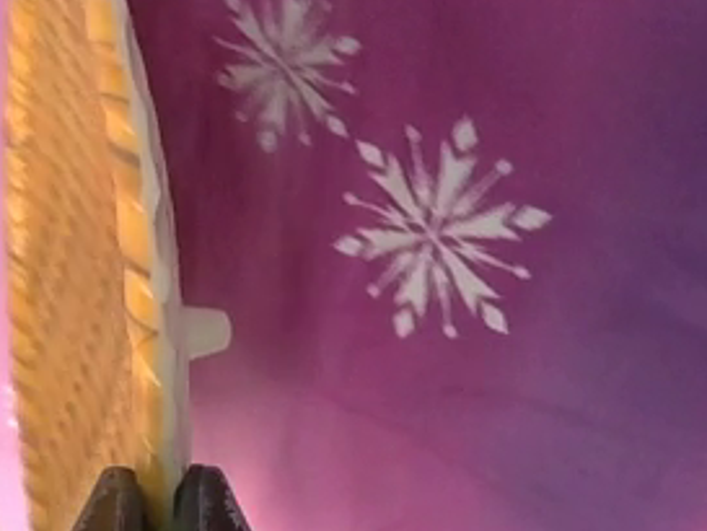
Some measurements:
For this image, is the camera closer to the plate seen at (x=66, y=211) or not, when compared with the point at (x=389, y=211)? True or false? false
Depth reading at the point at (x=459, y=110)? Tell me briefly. Close to 7.5 inches.
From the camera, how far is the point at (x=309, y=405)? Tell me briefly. Maybe 9.4 inches.
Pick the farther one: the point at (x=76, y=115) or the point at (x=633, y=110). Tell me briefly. the point at (x=76, y=115)
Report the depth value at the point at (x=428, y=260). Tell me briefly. 7.9 inches.
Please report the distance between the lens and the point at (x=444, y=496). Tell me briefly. Roughly 9.1 inches from the viewpoint.
